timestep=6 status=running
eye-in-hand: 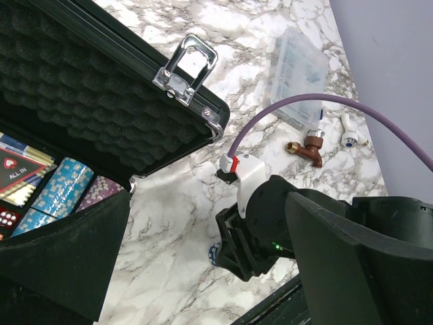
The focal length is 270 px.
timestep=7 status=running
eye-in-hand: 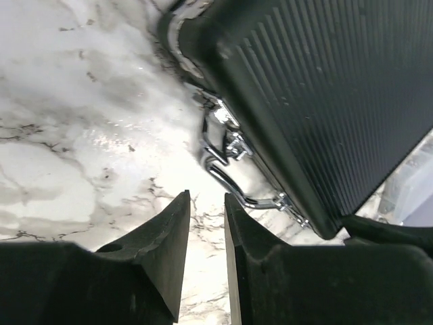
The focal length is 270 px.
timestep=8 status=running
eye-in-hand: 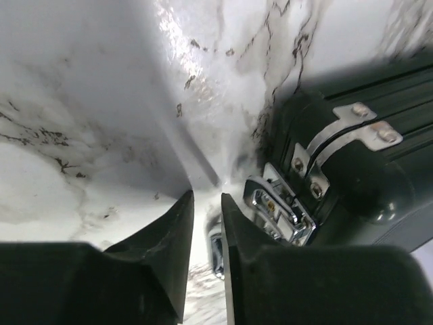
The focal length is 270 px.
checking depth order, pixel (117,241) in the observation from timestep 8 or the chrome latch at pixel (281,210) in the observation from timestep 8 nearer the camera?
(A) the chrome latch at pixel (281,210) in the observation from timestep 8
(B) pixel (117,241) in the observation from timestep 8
(A)
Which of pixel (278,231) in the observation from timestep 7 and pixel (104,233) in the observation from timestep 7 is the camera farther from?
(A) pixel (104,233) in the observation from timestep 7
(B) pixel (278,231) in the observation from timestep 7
(B)
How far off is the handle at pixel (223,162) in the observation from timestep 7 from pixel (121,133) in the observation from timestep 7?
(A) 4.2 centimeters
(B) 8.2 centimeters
(B)
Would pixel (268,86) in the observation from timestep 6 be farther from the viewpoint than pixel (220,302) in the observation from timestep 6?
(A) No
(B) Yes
(B)
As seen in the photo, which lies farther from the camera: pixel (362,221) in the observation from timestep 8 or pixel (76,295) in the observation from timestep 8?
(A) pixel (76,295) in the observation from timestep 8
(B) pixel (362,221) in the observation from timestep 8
(B)
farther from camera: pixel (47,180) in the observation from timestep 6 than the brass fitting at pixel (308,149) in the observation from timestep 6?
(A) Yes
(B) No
(B)
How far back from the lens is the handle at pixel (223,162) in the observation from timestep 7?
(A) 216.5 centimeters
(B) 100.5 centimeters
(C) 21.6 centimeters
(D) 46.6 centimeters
(C)
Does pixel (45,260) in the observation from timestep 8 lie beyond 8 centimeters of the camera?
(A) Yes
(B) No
(B)
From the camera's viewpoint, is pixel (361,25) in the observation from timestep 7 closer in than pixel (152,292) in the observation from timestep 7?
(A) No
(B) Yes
(A)
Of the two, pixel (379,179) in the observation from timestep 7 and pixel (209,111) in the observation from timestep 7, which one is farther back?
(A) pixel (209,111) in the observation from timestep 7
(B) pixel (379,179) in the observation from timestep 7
(B)
